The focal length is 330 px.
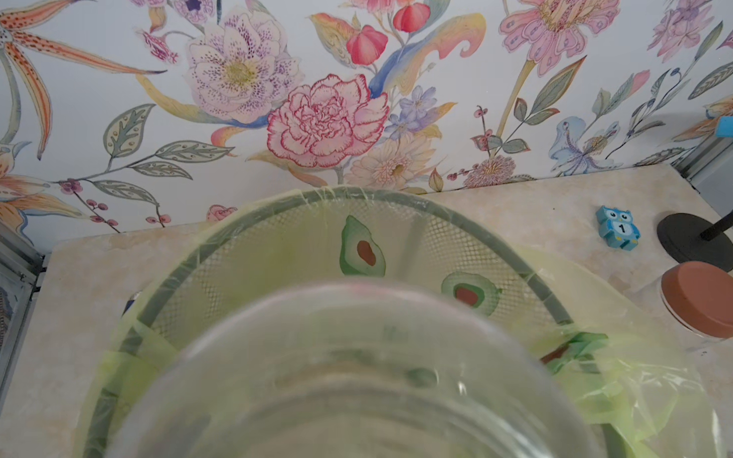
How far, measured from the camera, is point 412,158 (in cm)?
51.7

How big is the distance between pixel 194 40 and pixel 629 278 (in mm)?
655

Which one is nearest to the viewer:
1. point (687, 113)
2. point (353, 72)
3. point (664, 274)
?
point (353, 72)

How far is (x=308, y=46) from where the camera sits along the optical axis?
0.356 m

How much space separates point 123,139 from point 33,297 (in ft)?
0.847

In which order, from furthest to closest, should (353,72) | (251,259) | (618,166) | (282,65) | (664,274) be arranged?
(618,166)
(664,274)
(353,72)
(282,65)
(251,259)

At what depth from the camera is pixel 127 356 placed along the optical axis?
14.7 centimetres

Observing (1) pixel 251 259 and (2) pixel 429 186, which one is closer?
(1) pixel 251 259

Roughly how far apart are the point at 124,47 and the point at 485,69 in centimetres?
39.5

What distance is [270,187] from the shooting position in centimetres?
48.6

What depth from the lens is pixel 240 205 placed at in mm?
500

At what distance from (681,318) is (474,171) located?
0.318 m

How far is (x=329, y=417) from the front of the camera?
7.5 cm

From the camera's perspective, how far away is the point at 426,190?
584 mm

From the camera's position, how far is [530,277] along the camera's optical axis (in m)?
0.192

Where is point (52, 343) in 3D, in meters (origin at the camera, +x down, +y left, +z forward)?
(0.133, 0.386, 0.393)

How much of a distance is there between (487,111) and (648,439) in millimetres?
415

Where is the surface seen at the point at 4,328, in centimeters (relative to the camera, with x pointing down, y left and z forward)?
(12.8, 49.6, 43.6)

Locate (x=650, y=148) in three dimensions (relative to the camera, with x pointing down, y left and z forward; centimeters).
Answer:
(-14.2, -53.7, 65.7)

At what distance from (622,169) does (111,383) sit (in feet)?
2.754

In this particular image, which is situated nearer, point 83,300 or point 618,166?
point 83,300

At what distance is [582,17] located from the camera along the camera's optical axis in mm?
413
